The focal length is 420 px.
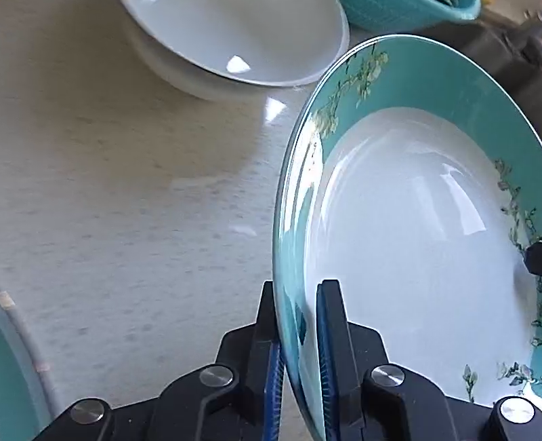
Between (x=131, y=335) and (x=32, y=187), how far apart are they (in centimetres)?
9.5

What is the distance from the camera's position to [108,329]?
19.8cm

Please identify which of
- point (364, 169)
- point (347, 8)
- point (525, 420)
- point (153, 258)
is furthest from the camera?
point (347, 8)

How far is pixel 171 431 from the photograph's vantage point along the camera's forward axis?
65mm

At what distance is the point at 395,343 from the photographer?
14.5 cm

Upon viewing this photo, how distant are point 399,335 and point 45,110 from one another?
22.2cm

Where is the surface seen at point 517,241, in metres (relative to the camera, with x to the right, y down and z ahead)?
(0.127, 0.012, 0.190)

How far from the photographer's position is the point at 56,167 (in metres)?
0.211

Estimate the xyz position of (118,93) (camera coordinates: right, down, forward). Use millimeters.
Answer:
(-98, -79, 244)

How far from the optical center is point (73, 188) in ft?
0.698

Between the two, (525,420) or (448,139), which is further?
(448,139)

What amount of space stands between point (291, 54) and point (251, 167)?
0.082m

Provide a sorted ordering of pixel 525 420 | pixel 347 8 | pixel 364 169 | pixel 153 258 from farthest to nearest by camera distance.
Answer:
1. pixel 347 8
2. pixel 153 258
3. pixel 364 169
4. pixel 525 420

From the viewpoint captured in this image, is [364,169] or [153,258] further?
[153,258]

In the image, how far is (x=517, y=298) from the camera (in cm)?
17.7

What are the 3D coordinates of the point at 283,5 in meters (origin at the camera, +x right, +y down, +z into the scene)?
(0.007, -0.156, 0.276)

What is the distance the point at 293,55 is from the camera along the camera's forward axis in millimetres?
266

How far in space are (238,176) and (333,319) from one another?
178 millimetres

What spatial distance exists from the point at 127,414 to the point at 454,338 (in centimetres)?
13.3

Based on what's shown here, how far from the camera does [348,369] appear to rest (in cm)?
8.6

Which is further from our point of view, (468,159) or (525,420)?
(468,159)

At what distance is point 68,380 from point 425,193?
0.191 metres

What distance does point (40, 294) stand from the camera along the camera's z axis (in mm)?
187
